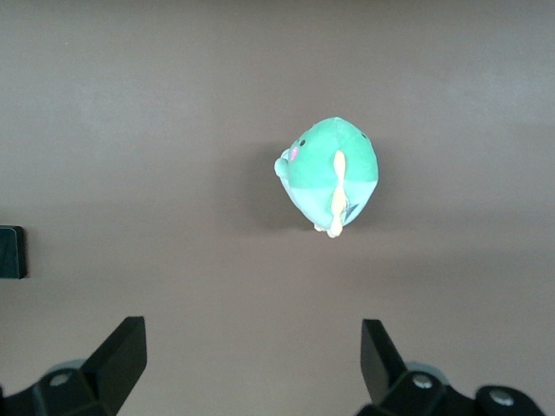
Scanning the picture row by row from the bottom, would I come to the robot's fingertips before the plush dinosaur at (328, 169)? Yes
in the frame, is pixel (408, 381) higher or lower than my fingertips Lower
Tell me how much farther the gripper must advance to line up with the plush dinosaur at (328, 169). 232 millimetres
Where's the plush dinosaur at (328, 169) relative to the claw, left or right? Right
